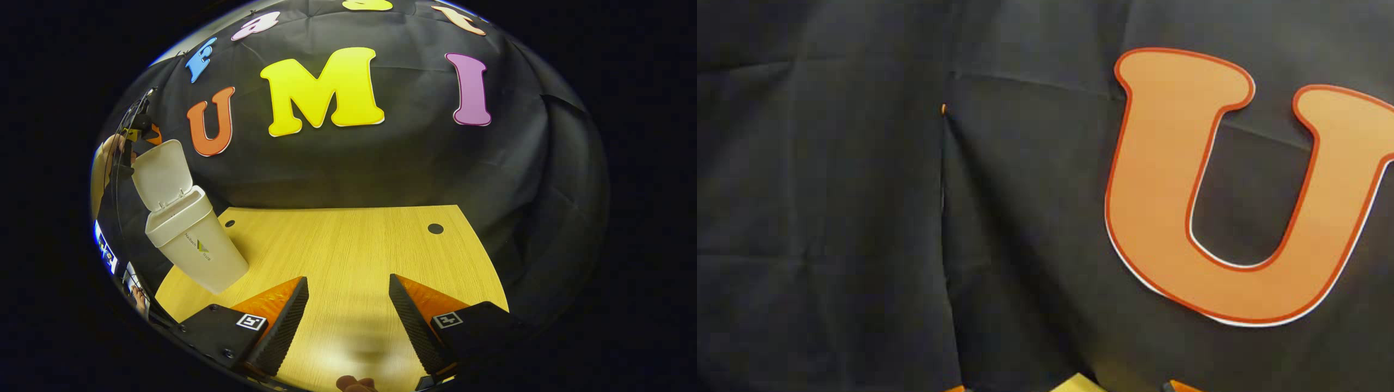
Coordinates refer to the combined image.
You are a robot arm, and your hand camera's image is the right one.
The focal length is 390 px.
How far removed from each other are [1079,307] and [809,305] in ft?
1.626

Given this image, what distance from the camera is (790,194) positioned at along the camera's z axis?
529 millimetres

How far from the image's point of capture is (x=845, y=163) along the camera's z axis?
550 millimetres

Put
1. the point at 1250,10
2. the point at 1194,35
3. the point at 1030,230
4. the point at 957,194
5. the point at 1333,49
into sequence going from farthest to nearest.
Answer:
the point at 957,194
the point at 1030,230
the point at 1194,35
the point at 1250,10
the point at 1333,49

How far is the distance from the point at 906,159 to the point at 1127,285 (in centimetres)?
39.8

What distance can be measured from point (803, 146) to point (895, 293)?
329mm

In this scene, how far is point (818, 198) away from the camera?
0.548 m

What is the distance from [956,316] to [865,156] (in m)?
0.362

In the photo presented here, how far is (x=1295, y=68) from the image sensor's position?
301 millimetres

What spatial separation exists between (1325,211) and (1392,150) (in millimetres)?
97

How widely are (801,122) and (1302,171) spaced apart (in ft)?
2.145

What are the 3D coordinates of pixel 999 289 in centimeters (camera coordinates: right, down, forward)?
(-8.0, 17.6, 62.5)

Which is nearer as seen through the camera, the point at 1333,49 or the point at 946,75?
the point at 1333,49

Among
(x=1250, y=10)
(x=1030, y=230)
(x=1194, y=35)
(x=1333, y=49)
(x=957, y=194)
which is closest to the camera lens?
(x=1333, y=49)

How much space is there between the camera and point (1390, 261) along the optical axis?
0.803 ft

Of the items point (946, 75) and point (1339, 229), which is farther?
point (946, 75)

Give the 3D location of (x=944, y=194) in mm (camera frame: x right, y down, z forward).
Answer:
(-167, -3, 624)

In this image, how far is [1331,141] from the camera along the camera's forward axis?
0.284 m

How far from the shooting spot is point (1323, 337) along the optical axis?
0.288 m

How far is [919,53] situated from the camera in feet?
1.783

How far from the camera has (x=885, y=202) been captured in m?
0.594

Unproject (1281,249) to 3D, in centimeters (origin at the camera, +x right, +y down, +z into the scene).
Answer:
(22.8, 5.4, 32.1)
